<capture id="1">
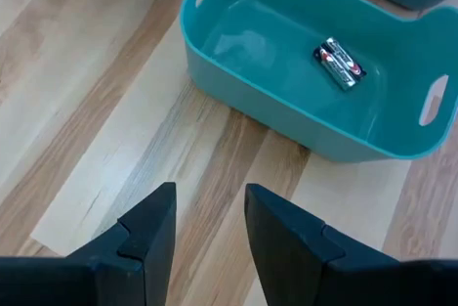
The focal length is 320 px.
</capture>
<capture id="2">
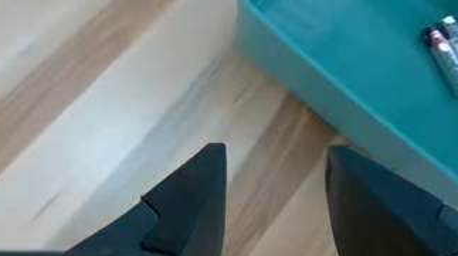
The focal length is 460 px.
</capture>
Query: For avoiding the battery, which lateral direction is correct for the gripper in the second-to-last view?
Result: left
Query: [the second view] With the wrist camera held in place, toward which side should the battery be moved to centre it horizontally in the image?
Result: left
